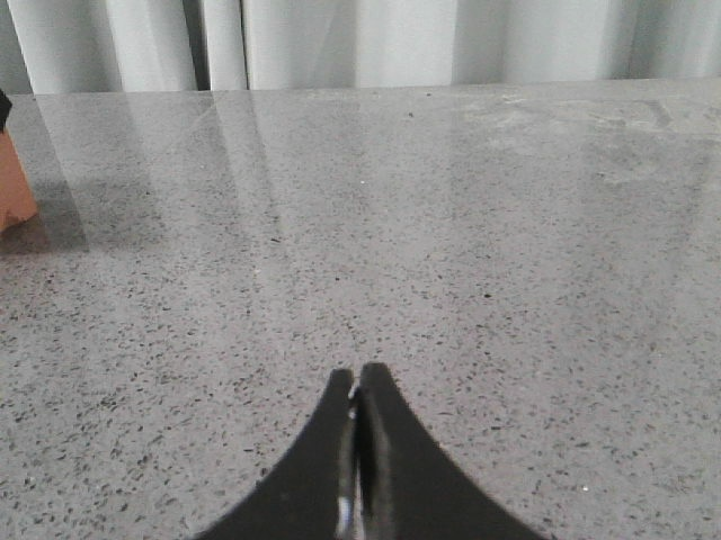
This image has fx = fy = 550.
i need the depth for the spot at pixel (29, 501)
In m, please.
about 0.177 meters
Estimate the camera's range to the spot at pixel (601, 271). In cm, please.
about 27.9 centimeters
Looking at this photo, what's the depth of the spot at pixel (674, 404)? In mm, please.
about 201 millimeters
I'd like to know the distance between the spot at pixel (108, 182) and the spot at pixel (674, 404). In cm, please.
about 37.6 centimeters
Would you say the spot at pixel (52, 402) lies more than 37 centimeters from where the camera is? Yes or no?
no
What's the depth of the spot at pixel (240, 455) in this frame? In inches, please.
about 7.4 inches
